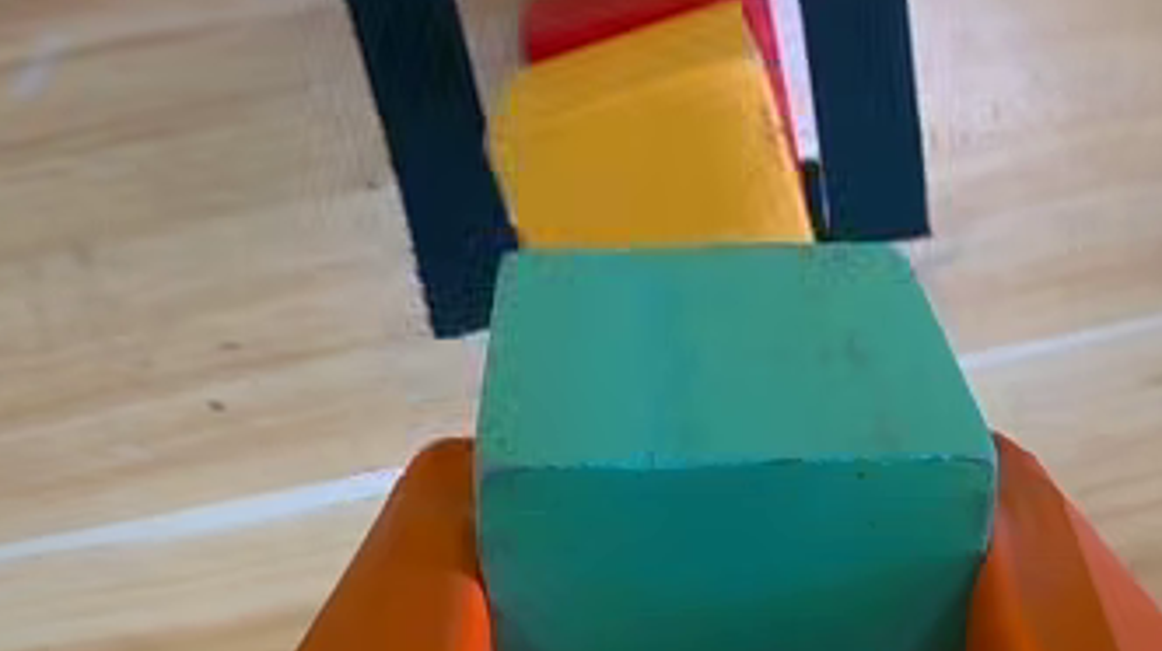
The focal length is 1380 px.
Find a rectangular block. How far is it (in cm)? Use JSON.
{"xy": [736, 449], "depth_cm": 11.0}
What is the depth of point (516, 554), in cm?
11.3
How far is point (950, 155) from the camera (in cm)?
27.0
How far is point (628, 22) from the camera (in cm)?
24.2
